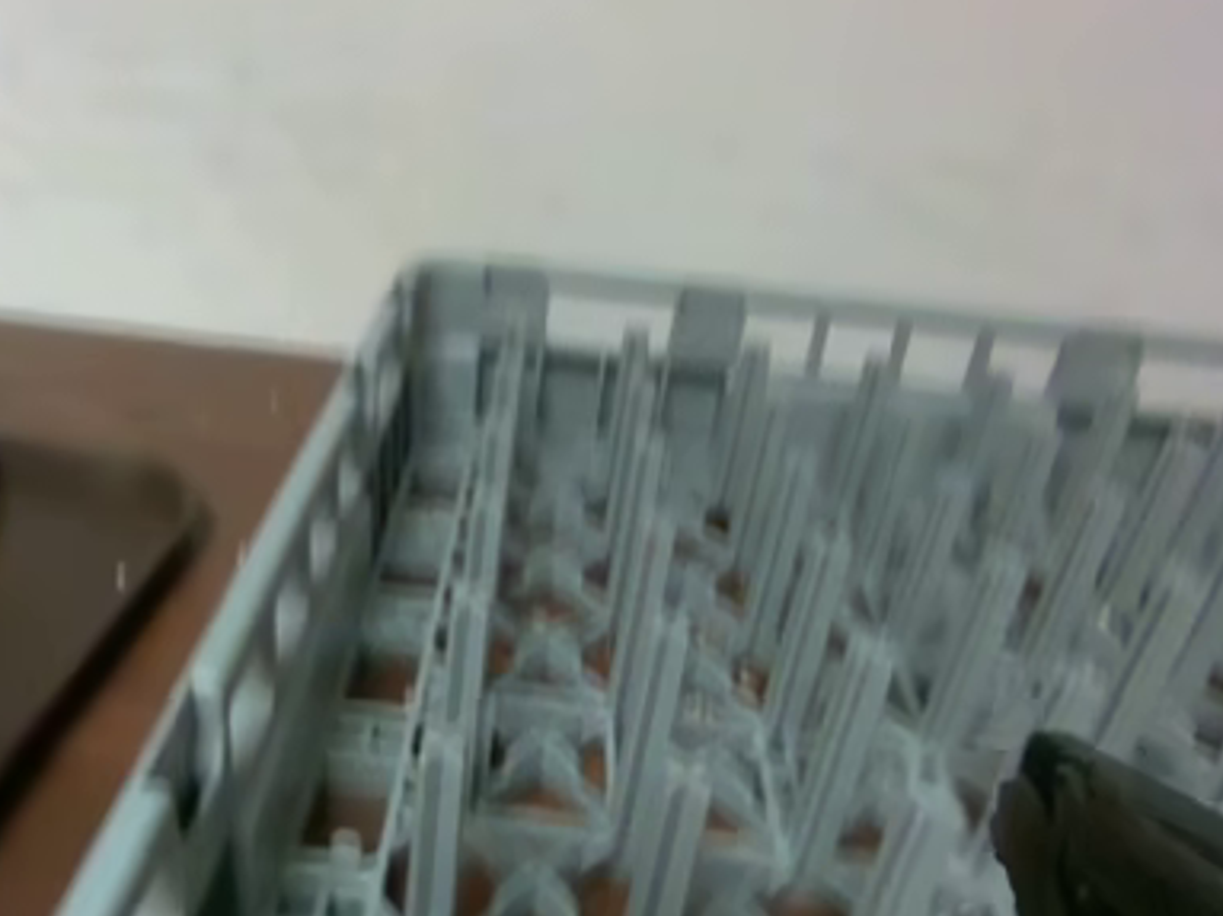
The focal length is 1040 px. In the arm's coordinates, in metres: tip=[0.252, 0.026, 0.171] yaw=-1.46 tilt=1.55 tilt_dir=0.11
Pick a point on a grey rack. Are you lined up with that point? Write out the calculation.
Grey rack: at (742, 649)
Where the gripper would land if lowered straight down: below the image
Gap right in the image ≈ 0.106 m
Gap up in the image ≈ 0.250 m
Image right, in the arm's axes = (cos(yaw), sin(yaw)) = (cos(-1.46), sin(-1.46)) = (0.111, -0.994)
Image up, in the arm's axes = (-sin(yaw), cos(yaw)) = (0.994, 0.111)
Move = gap right × image right + gap up × image up = 0.106 × (0.111, -0.994) + 0.250 × (0.994, 0.111) = (0.260, -0.078) m
New position = tip + move = (0.252, 0.026) + (0.260, -0.078) = (0.512, -0.052) m
Length of the move = √(0.260² + (-0.078)²) = 0.271 m
Lined up (within 0.02 m)? 0.271 ≥ 0.02, so no
